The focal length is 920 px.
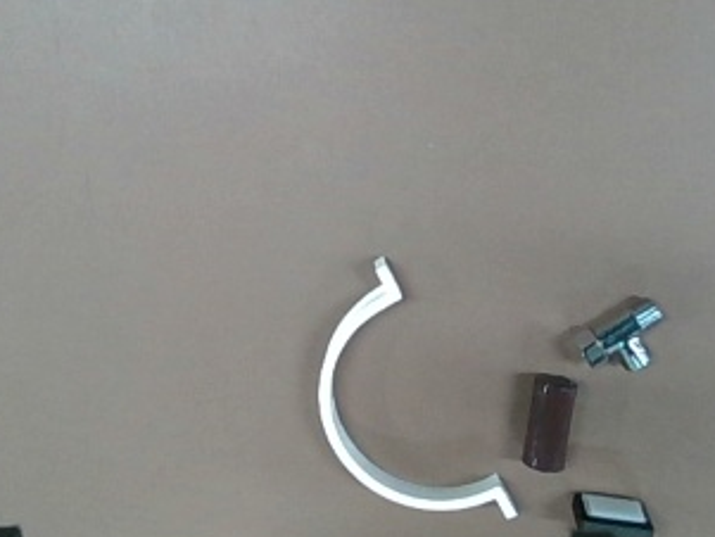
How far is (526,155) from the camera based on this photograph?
61.6 cm

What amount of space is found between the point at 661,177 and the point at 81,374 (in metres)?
0.425

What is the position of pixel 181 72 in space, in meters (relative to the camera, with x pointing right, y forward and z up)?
(-0.118, 0.615, 0.132)

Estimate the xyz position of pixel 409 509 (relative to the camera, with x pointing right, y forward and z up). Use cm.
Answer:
(3.7, 66.6, -17.2)

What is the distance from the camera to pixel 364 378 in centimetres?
65.0

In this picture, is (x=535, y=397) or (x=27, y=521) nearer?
(x=535, y=397)

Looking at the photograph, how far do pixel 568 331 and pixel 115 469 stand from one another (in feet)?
1.111

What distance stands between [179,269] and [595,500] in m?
0.331

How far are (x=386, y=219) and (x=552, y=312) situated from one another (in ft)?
0.429

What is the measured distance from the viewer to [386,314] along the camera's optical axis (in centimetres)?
64.0

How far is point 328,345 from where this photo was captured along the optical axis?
2.122 feet

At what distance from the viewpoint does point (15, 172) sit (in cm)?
63.3

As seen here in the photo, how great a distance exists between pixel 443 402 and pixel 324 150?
19.4cm

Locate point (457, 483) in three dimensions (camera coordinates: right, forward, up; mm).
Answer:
(71, 661, -152)

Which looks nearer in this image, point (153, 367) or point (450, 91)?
point (450, 91)

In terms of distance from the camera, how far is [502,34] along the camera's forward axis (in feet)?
1.974

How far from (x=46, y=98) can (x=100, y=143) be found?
0.048 m

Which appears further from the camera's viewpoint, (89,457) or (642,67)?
(89,457)

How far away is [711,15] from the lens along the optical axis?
0.593 m

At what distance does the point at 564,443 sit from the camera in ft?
2.060

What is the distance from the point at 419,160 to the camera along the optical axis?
619 mm
